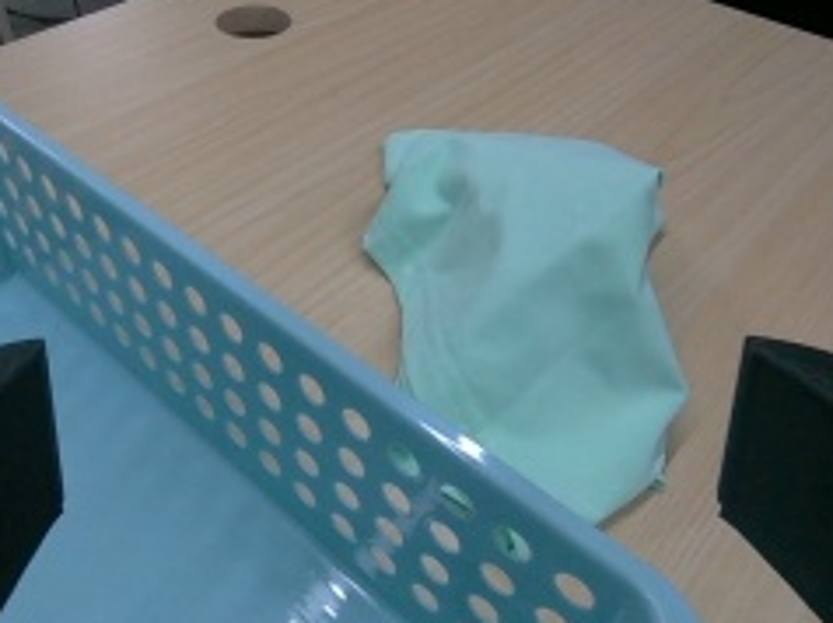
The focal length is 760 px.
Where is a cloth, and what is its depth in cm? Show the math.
Location: (516, 225)
Edges: (402, 339), (655, 305)
Span in pixels = sqrt((655 - 402)^2 + (339 - 305)^2) = 255 px
True span: about 8.7 cm
Depth = focal length * true span / span in pixels = 760 * 8.7 / 255 = 25.9 cm
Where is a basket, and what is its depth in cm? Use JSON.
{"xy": [306, 572], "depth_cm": 22.8}
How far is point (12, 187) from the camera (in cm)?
27.3
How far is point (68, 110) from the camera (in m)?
0.414
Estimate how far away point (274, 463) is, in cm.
22.8
